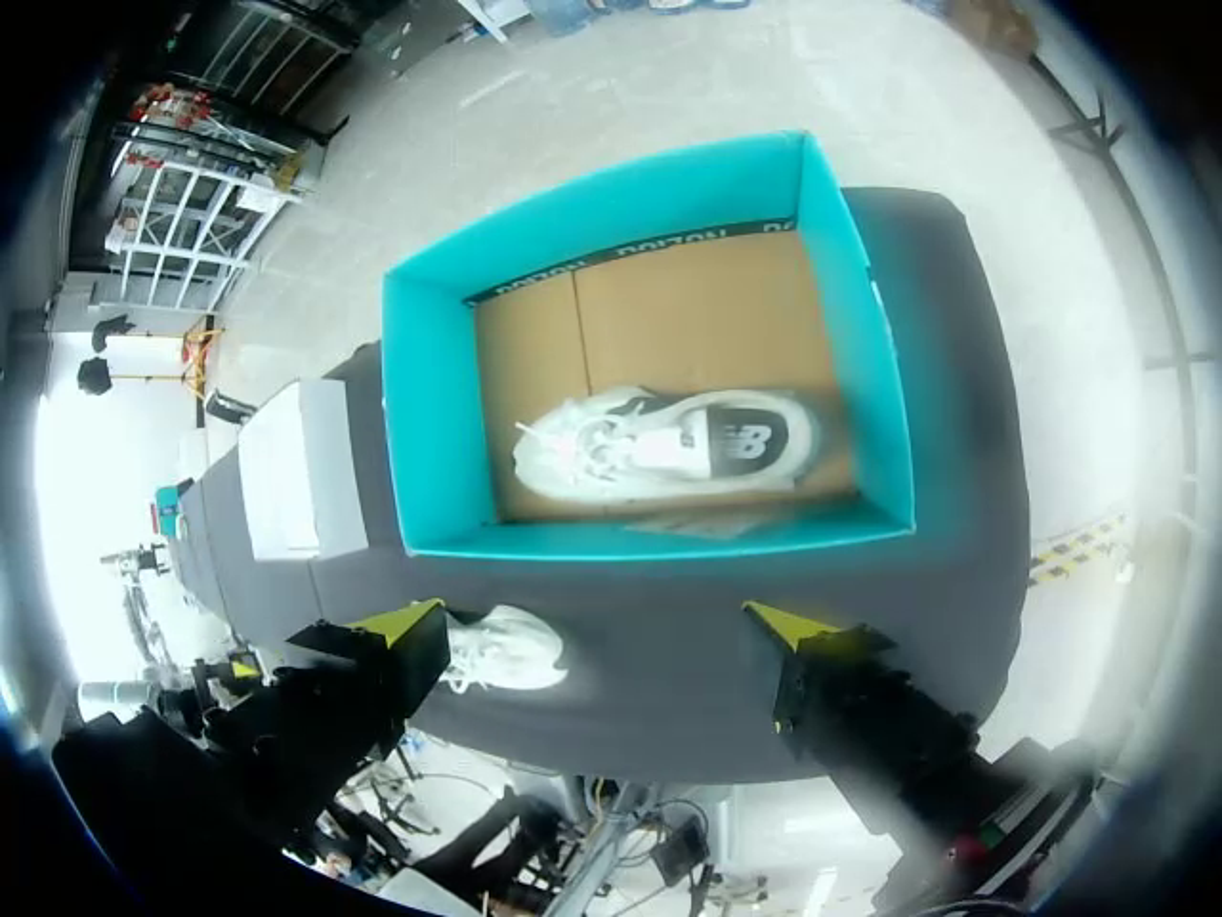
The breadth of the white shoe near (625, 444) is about 7.8 centimetres.
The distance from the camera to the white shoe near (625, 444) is 32.7 centimetres.
